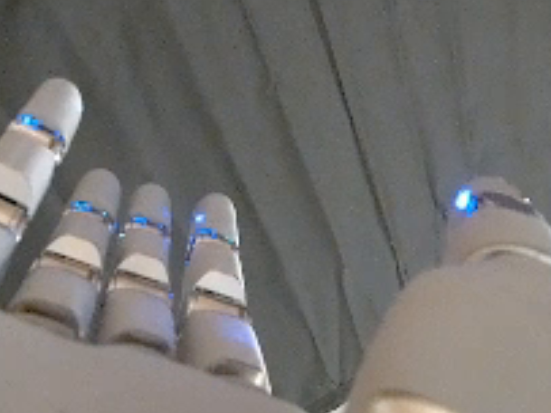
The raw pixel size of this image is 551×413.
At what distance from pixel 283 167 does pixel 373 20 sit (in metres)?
0.209

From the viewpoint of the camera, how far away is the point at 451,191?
91.8cm

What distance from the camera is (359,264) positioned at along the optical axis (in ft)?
2.940

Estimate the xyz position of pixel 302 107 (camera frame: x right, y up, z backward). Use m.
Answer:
(0.034, 0.118, -0.777)

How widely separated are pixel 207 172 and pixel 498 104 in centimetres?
44.7

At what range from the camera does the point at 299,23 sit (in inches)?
29.04

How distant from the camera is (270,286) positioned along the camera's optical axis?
2.796ft

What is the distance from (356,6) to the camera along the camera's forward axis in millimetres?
762

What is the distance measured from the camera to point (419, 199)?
0.899 metres

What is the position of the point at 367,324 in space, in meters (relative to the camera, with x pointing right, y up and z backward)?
(0.142, -0.169, -0.939)

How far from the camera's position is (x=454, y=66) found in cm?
85.0

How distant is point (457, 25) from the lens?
0.830 metres

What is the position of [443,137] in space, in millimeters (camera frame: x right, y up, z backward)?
(243, 93, -882)

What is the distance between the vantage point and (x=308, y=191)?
0.822 m

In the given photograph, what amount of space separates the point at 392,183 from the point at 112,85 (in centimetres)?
41.5
